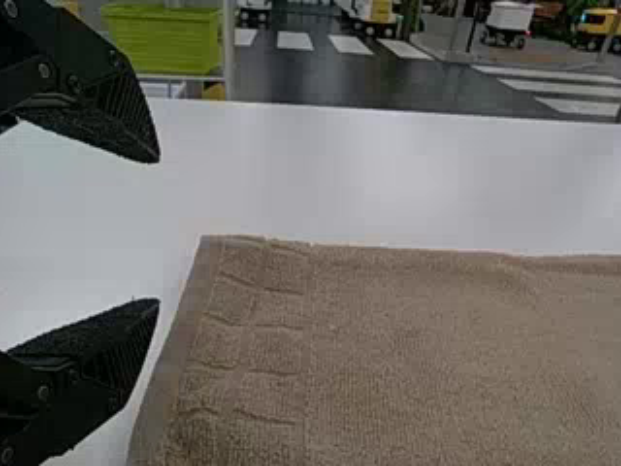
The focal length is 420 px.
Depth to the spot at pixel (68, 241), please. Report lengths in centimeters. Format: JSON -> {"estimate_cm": 29.8}
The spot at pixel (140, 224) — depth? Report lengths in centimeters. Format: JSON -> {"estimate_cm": 32.4}
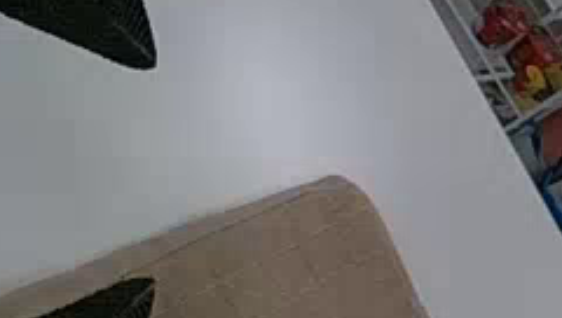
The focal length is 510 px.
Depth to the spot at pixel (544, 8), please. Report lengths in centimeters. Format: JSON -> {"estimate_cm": 156.6}
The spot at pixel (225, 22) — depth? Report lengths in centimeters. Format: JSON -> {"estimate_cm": 38.9}
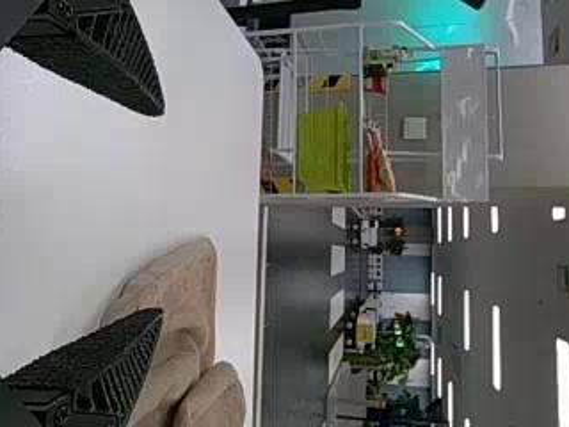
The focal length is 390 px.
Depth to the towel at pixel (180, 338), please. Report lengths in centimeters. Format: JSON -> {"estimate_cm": 42.0}
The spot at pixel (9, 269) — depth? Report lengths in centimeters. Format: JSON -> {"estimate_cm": 26.1}
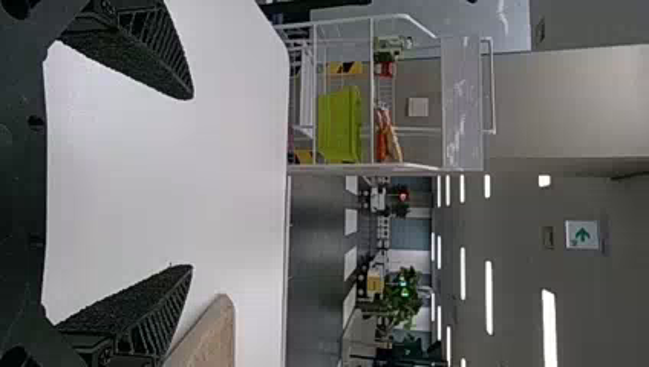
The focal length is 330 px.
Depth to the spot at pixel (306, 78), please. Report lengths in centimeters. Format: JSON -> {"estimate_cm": 202.5}
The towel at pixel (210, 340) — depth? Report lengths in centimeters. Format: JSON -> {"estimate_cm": 38.3}
